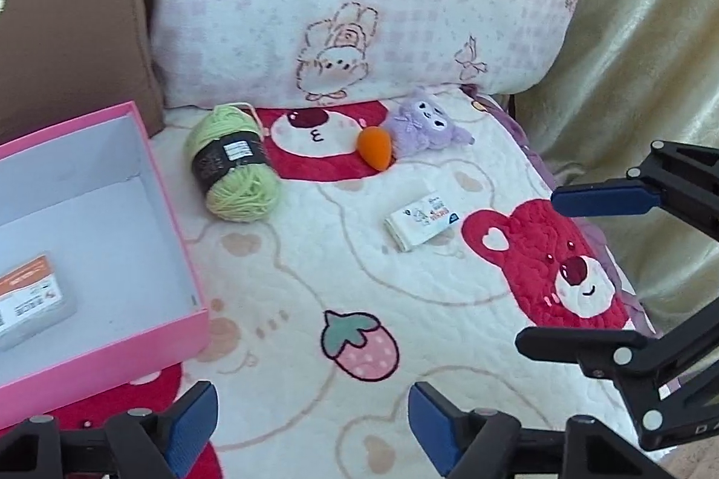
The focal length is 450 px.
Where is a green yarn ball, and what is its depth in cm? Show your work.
Location: (235, 163)
Opposite edges: (194, 178), (266, 153)
Size in the image = √((266 - 194)² + (178 - 153)²) = 76 px
Physical size ≈ 7.1 cm
Depth = focal length · physical size / size in the image = 450 · 7.1 / 76 = 42.0 cm
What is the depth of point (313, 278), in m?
0.437
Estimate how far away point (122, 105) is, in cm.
34.2
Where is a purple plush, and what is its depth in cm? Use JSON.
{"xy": [426, 124], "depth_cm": 51.0}
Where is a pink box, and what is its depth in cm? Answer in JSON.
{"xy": [159, 339], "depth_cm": 30.2}
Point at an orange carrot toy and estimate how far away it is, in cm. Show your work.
Location: (375, 148)
Opposite edges: (360, 131), (393, 163)
Size in the image = √((393 - 360)² + (163 - 131)²) = 46 px
Physical size ≈ 5.3 cm
Depth = focal length · physical size / size in the image = 450 · 5.3 / 46 = 51.8 cm
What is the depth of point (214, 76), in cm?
43.9
